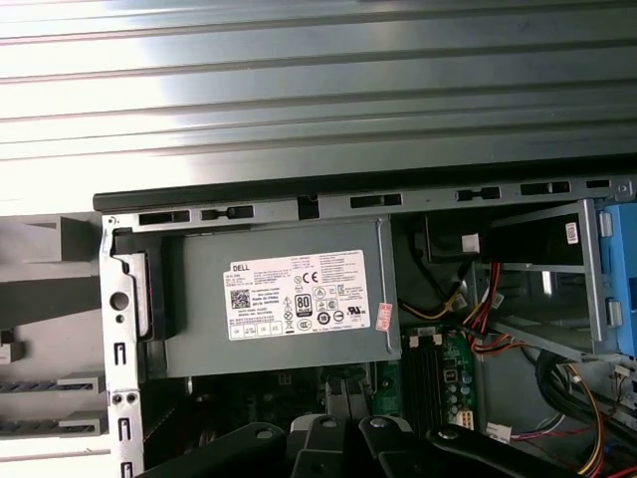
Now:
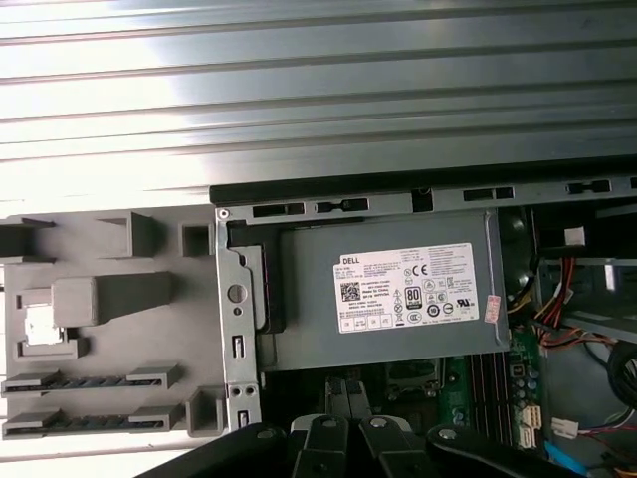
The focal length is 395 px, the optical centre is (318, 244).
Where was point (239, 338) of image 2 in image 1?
[121, 345]
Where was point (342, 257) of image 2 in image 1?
[232, 264]
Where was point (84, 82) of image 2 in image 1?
[21, 85]
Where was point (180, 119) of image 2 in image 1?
[118, 123]
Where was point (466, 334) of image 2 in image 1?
[357, 341]
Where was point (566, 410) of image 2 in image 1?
[501, 415]
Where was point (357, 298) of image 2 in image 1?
[247, 305]
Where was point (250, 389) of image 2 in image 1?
[131, 397]
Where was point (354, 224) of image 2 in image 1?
[245, 231]
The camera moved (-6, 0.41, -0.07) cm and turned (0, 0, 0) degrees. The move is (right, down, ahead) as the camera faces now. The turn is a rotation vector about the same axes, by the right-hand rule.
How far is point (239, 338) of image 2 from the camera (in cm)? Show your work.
In image 1: (121, 345)
Lens distortion: small
With the camera's turn undone = (121, 345) rotated by (0, 0, 0) degrees = (121, 345)
Parallax in x = 121 - 239 = -118 px
Pixels from centre = 121 - 318 = -197 px
Depth = (focal length * move right - pixels from centre * move ahead) / parallax = (395 * (-6) - (-197) * (-0.07)) / (-118) = (-2370 - 13.79) / (-118) = -2383.79 / (-118) = 20.2 cm
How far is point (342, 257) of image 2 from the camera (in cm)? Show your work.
In image 1: (232, 264)
Lens distortion: small
With the camera's turn undone = (232, 264) rotated by (0, 0, 0) degrees = (232, 264)
Parallax in x = 232 - 342 = -110 px
Pixels from centre = 232 - 318 = -86 px
Depth = (focal length * move right - pixels from centre * move ahead) / parallax = (395 * (-6) - (-86) * (-0.07)) / (-110) = (-2370 - 6.02) / (-110) = -2376.02 / (-110) = 21.6 cm
